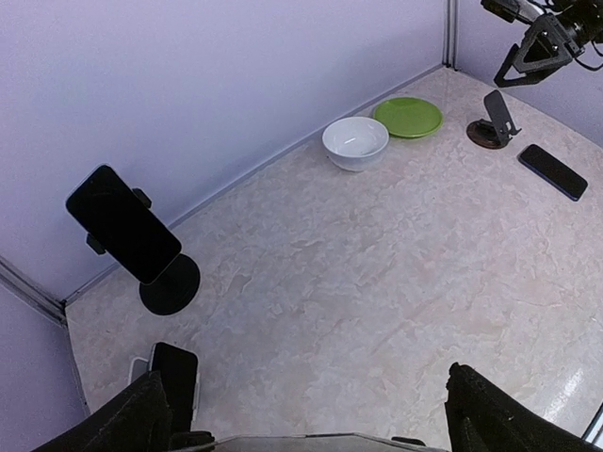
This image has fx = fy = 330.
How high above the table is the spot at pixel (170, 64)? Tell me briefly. Its height is 26.5 centimetres.
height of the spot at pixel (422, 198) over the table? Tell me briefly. Its height is 0.0 centimetres.
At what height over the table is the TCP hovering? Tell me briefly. The tips are 31.8 centimetres up.
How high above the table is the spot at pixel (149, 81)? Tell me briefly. It's 25.8 centimetres up.
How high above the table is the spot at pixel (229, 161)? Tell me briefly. It's 3.6 centimetres up.
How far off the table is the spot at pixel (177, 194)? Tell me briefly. It's 3.6 centimetres up.
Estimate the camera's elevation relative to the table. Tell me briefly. It's 42.2 centimetres up.
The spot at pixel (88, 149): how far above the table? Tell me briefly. It's 21.6 centimetres up.
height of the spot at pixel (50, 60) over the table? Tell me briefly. It's 37.4 centimetres up.
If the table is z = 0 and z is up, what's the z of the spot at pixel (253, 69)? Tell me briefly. Its height is 18.8 centimetres.
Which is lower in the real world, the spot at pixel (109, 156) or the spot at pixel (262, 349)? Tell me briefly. It's the spot at pixel (262, 349).
